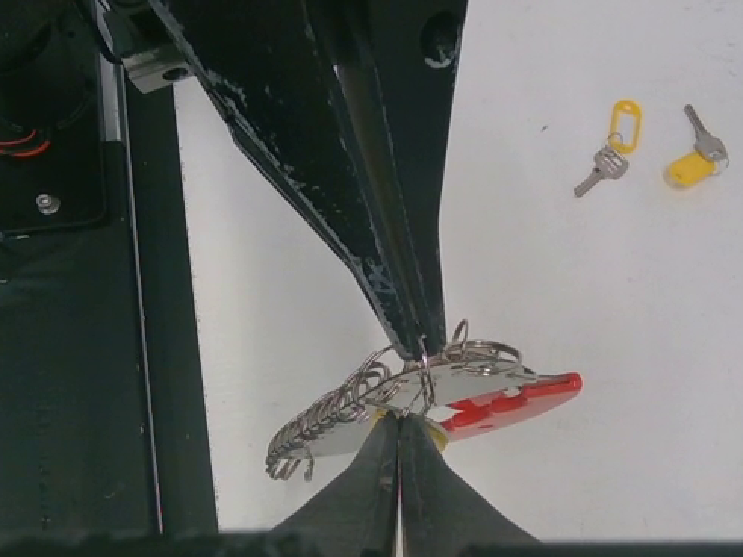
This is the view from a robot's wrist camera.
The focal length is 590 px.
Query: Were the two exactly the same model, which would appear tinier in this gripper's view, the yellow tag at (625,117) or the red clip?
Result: the yellow tag
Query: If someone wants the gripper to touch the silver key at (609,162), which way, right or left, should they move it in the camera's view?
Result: right
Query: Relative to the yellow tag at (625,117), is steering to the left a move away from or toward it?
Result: away from
